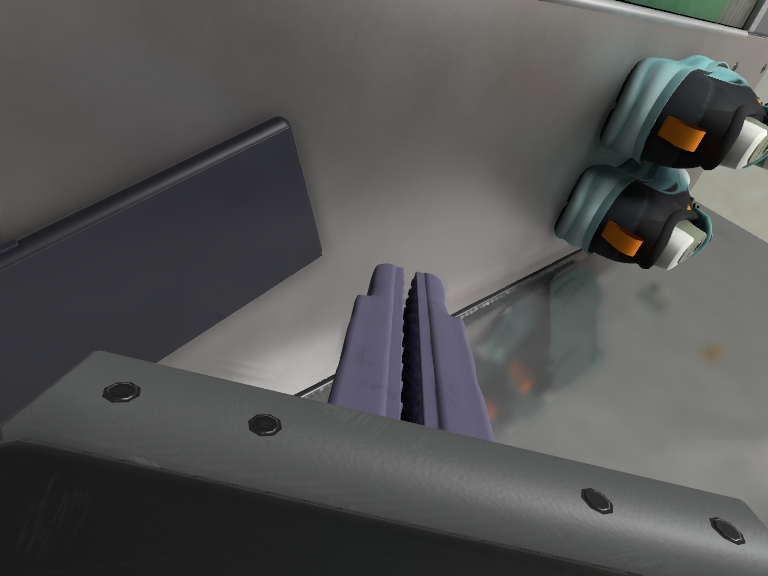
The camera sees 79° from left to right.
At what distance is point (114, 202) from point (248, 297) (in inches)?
2.83

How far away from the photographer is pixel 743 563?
0.212ft

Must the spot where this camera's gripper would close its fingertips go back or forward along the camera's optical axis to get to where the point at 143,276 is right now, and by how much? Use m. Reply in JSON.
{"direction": "back", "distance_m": 0.020}

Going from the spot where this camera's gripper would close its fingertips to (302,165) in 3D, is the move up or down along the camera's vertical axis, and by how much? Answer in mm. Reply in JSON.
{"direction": "up", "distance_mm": 56}

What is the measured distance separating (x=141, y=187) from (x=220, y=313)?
2.63 inches

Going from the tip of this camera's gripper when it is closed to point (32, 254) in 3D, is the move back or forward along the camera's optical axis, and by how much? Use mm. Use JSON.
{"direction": "back", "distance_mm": 49}

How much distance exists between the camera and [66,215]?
0.146m

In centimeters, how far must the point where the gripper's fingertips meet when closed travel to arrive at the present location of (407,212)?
9.6

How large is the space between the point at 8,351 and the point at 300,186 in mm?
114

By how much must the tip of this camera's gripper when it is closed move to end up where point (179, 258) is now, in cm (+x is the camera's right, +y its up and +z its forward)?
(-8.3, 1.4, -1.4)

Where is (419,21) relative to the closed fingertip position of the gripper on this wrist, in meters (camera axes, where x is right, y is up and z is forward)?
(0.008, 0.117, 0.012)

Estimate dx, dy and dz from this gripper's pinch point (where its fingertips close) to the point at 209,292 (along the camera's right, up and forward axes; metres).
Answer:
(-0.079, 0.001, 0.004)

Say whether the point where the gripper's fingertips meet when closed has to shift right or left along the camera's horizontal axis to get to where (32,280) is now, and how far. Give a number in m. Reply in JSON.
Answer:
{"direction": "left", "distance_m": 0.114}

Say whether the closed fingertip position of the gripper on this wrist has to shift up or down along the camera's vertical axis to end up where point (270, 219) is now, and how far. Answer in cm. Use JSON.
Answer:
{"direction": "up", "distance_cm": 3.1}

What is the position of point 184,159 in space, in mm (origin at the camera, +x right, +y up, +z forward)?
(-69, 44, 160)

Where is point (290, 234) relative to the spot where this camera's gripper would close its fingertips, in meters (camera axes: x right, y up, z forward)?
(-0.048, 0.027, 0.017)

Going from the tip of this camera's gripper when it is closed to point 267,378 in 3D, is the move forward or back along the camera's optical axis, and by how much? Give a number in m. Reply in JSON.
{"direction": "forward", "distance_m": 0.081}

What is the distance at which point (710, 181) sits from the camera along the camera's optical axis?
2.812 metres

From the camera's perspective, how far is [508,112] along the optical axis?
28.2 cm

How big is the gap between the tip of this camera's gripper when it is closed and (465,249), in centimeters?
17.0
